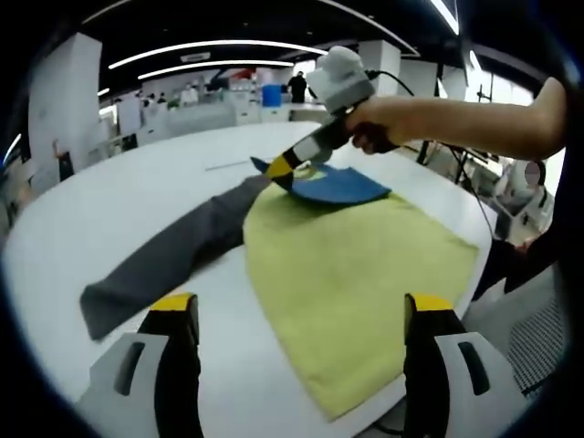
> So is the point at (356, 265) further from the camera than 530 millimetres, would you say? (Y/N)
N
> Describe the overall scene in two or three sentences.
A wide-angle view shows pieces of yellow-green, dark grey and blue fabric lying on a large white table. An arm reaches in from the right, holding a gripper device with a yellow tip over the blue fabric, while two yellow-tipped gripper fingers show at the bottom of the view. Behind the table is a large indoor room with long ceiling lights and cluttered work areas.
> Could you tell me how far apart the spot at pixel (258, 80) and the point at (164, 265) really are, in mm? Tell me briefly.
Somewhere around 6366 millimetres.
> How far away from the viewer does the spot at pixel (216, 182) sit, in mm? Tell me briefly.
Depth: 409 millimetres.
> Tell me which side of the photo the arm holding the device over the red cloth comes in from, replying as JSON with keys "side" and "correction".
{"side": "right", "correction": "The cloth under the device is blue, not red."}
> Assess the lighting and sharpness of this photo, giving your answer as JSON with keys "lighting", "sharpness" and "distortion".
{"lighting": "bright indoor lighting from long ceiling lights, with dark corners around the frame", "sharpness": "soft and somewhat blurry", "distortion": "strong fisheye-style curvature"}
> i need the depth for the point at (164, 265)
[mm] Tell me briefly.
Roughly 218 millimetres from the viewpoint.
